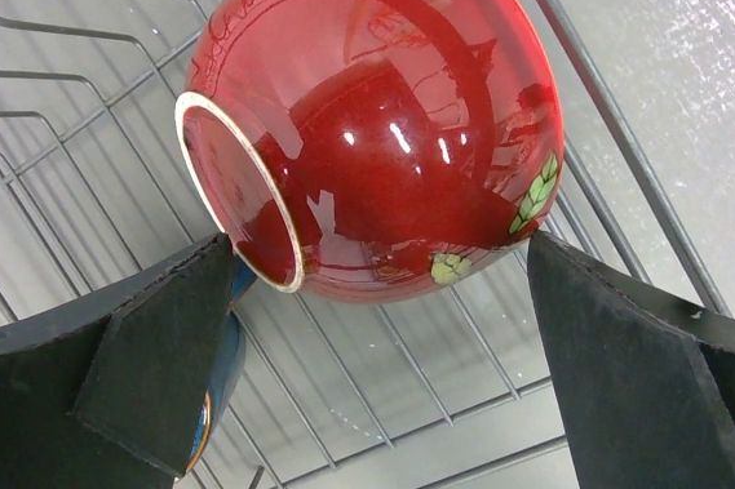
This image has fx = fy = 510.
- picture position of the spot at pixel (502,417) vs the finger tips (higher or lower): Lower
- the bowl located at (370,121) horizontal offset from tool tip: Left 0.002m
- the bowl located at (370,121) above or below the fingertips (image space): Above
